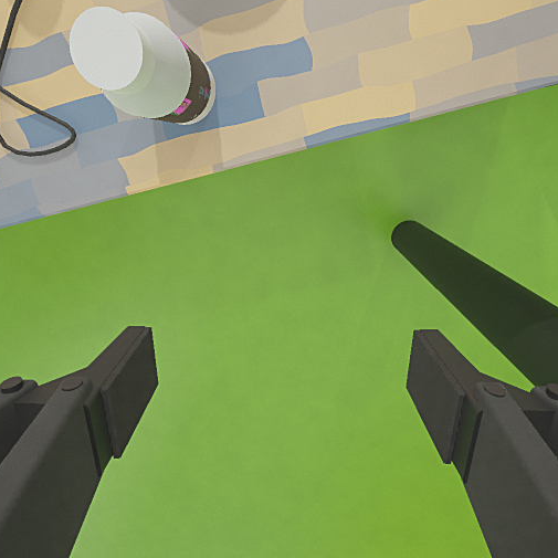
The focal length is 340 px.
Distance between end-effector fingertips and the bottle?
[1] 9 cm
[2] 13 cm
2
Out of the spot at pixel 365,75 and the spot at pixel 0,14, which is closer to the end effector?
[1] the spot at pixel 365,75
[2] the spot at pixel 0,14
1
